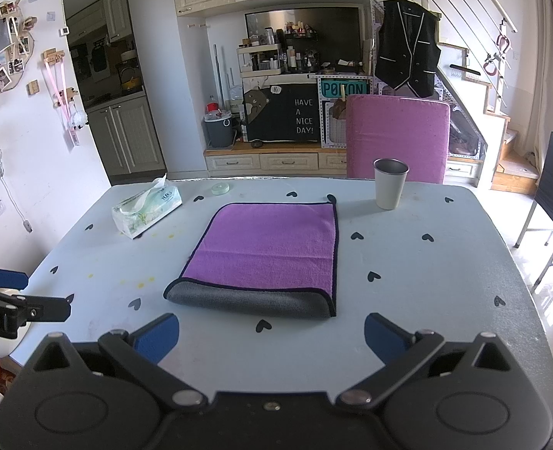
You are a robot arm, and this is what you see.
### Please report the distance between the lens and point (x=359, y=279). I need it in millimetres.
487 millimetres

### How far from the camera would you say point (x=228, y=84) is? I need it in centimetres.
247.0 centimetres

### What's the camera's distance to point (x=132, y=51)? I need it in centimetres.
192.7 centimetres

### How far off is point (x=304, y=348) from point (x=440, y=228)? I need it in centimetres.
41.5 centimetres

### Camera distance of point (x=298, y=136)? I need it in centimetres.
225.7 centimetres

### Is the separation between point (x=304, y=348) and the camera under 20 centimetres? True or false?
false

